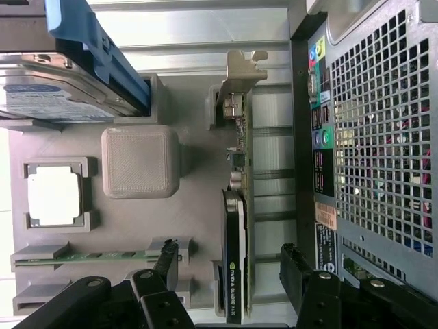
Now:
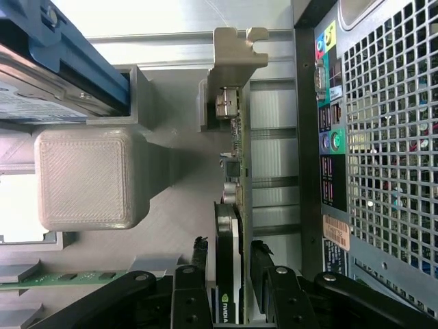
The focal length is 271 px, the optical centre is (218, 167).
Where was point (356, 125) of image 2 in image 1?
[341, 124]
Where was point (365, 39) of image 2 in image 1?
[347, 53]
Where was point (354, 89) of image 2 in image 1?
[339, 94]
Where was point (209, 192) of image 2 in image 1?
[216, 182]
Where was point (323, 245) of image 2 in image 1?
[315, 229]
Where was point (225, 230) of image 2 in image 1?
[232, 211]
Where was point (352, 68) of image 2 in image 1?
[338, 76]
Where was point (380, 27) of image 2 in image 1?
[358, 44]
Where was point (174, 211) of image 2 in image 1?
[186, 199]
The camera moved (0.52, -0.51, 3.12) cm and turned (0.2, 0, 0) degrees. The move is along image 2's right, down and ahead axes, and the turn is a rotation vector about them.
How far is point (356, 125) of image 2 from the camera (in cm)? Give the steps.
Same point in image 1: (341, 124)
Lens distortion: small
Without the rotation = (341, 124) rotated by (-0.2, 0, 0) degrees = (341, 125)
Parallax in x = 341 - 356 = -15 px
Pixels from centre = 341 - 218 = 123 px
Depth = (focal length * move right - pixels from centre * move ahead) / parallax = (271 * 0.52 - 123 * 3.12) / (-15) = (140.92 - 383.76) / (-15) = -242.84 / (-15) = 16.2 cm
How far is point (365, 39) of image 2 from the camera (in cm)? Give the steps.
Same point in image 1: (347, 53)
Lens distortion: small
Without the rotation = (347, 53) rotated by (-0.2, 0, 0) degrees = (347, 54)
Parallax in x = 347 - 365 = -18 px
Pixels from centre = 347 - 218 = 129 px
Depth = (focal length * move right - pixels from centre * move ahead) / parallax = (271 * 0.52 - 129 * 3.12) / (-18) = (140.92 - 402.48) / (-18) = -261.56 / (-18) = 14.5 cm
